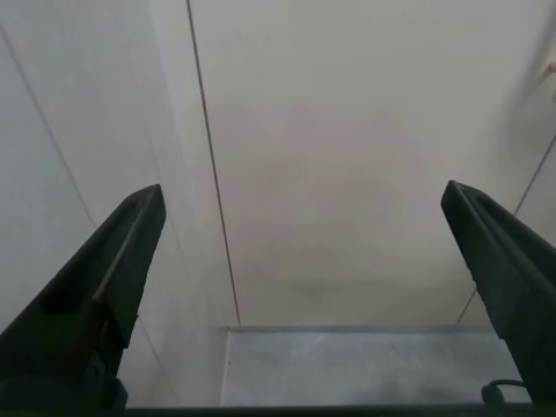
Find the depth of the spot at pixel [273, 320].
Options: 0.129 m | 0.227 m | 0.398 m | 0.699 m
0.699 m
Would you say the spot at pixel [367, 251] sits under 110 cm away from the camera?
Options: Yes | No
Yes
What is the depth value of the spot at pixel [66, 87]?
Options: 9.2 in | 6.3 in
9.2 in
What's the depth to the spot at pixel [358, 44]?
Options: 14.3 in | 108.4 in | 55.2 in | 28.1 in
14.3 in
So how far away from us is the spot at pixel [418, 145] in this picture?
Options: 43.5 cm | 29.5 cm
43.5 cm
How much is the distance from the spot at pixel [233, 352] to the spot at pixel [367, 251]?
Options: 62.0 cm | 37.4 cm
37.4 cm
